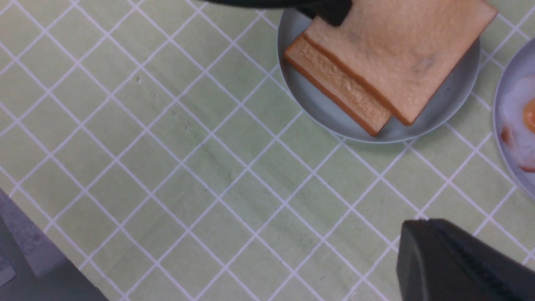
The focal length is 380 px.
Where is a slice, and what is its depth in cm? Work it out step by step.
Position in the image: (314, 66)
Edge pixels: (291, 44), (383, 126)
Apparent size = sqrt((383 - 291)^2 + (126 - 44)^2) = 123 px
Physical size ≈ 11.2 cm
Depth = focal length * physical size / apparent size = 380 * 11.2 / 123 = 34.6 cm
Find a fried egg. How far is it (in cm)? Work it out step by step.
Position in the image: (517, 105)
Edge pixels: (516, 81), (516, 162)
Apparent size = 162 - 81 = 81 px
Physical size ≈ 7.7 cm
Depth = focal length * physical size / apparent size = 380 * 7.7 / 81 = 36.1 cm
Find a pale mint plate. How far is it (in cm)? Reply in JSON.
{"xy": [448, 99], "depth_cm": 35.5}
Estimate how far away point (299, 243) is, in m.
0.346
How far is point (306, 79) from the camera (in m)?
0.365
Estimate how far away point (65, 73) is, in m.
0.371
